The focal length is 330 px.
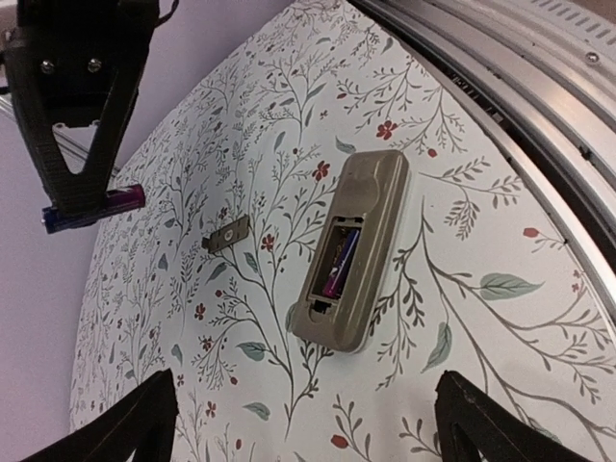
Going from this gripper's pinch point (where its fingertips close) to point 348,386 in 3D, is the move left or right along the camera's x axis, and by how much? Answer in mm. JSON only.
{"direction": "right", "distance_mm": 25}

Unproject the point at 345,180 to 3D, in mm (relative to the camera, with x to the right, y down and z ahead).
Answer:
(27, -31, 217)

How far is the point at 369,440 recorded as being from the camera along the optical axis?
0.150m

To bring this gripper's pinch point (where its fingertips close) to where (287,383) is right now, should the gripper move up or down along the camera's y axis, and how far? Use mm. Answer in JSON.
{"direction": "down", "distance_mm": 51}

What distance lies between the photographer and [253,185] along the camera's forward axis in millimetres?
321

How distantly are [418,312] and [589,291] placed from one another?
0.306ft

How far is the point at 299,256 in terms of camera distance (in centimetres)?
24.1

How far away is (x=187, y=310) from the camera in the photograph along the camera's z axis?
0.302 meters

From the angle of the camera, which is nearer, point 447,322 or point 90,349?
point 447,322

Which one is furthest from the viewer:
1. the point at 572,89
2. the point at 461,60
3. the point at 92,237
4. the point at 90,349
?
the point at 92,237

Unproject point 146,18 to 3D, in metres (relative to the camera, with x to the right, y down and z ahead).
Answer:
(-0.068, -0.090, 0.111)

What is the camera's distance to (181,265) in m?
0.345

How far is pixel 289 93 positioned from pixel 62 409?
0.644 metres

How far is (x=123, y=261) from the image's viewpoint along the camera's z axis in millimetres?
474

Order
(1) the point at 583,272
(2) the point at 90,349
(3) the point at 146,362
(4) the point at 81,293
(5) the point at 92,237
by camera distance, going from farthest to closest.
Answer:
1. (5) the point at 92,237
2. (4) the point at 81,293
3. (2) the point at 90,349
4. (3) the point at 146,362
5. (1) the point at 583,272

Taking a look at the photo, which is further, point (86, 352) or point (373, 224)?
point (86, 352)

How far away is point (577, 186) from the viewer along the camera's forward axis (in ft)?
0.457

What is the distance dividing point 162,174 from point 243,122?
20.7 centimetres

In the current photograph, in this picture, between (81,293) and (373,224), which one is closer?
(373,224)

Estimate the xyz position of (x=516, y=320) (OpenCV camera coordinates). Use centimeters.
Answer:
(10.3, 4.6, 13.3)

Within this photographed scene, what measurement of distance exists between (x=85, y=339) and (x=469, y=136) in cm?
63.0

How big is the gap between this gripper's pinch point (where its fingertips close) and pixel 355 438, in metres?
0.094

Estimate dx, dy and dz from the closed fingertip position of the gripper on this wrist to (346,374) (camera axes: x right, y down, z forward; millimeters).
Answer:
(23, 35, 84)

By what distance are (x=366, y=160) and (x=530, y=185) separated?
10.7cm

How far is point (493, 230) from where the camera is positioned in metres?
0.160

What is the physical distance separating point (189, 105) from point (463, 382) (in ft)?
2.181

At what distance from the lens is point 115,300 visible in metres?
0.435
